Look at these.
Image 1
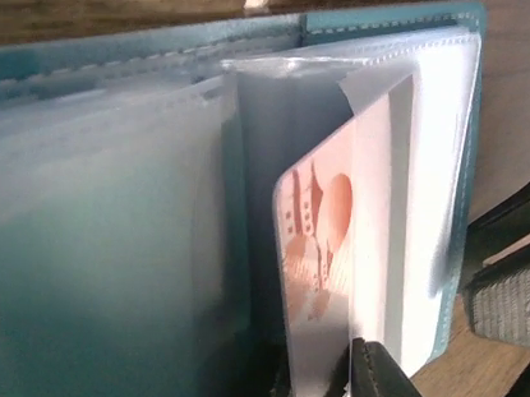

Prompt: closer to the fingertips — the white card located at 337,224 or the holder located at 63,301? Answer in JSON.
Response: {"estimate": "white card"}

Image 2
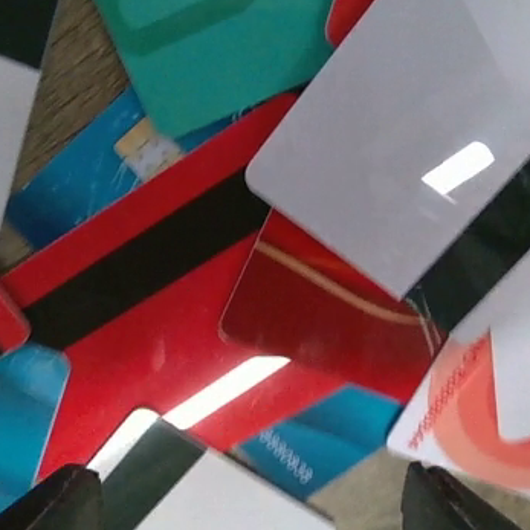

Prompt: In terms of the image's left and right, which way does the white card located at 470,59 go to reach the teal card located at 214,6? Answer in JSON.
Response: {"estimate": "left"}

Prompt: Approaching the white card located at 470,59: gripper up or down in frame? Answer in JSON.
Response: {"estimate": "up"}

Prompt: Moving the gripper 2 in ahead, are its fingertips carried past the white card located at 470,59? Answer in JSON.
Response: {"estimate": true}

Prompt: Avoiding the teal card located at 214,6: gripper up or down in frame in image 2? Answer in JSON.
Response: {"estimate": "down"}

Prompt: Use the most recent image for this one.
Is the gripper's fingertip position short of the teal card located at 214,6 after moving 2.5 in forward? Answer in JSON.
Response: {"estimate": false}

